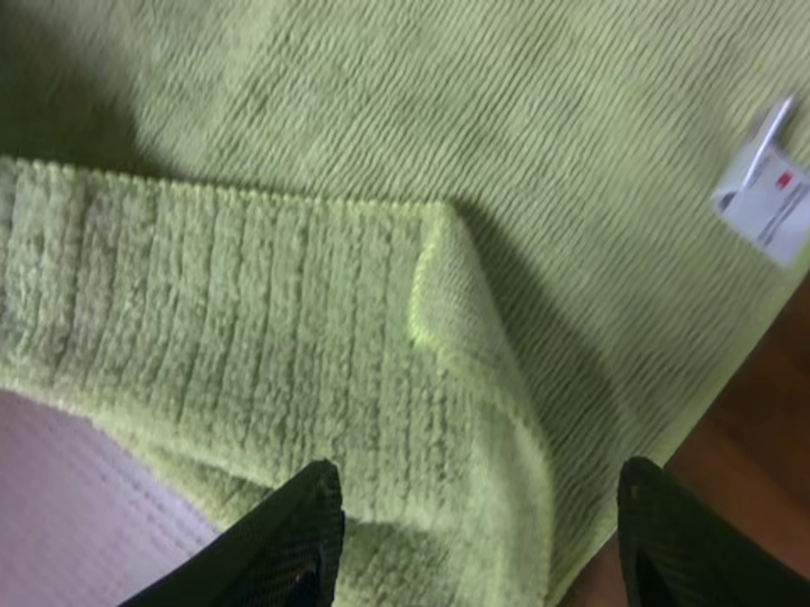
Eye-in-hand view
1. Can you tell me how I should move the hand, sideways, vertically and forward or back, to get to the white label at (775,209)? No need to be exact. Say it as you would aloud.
Seven centimetres to the right / four centimetres up / six centimetres forward.
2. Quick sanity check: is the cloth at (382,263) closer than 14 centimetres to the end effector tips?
Yes.
